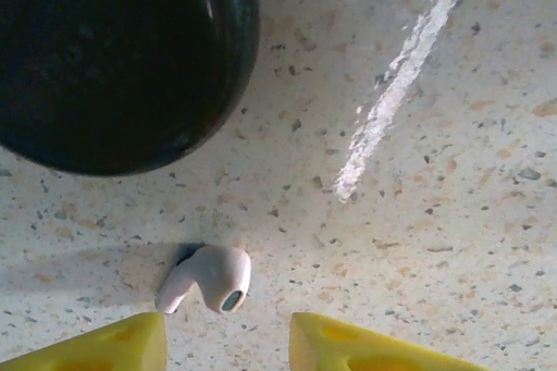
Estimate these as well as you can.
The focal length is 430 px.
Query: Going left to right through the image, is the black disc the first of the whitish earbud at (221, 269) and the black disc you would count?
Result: yes
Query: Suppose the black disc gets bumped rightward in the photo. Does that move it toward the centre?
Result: yes
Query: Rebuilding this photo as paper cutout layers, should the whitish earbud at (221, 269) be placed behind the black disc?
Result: yes
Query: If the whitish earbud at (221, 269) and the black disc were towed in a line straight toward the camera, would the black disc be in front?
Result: yes
